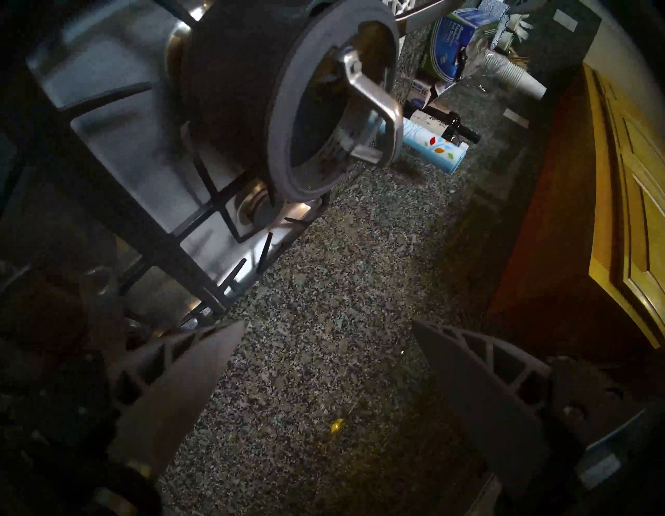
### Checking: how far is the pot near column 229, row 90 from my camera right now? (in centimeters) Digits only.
13.5

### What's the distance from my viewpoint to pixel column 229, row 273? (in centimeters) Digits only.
40.5

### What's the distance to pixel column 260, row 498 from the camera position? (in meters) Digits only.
0.376

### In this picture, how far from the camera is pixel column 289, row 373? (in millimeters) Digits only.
478

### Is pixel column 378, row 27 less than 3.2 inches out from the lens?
no

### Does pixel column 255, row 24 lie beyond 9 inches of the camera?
no

